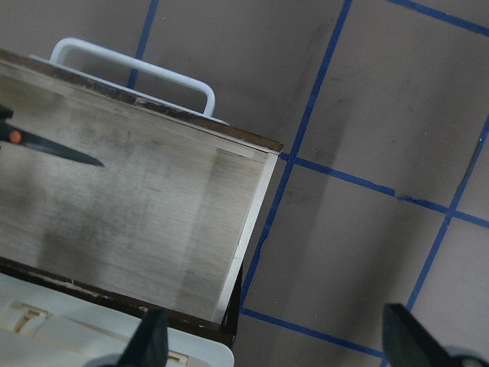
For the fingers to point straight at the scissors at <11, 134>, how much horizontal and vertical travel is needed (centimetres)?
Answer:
22 cm to the left / 9 cm up
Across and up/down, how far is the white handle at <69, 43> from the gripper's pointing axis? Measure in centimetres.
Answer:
19 cm to the left / 18 cm up
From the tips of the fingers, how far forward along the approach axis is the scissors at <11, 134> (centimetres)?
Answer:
16 cm
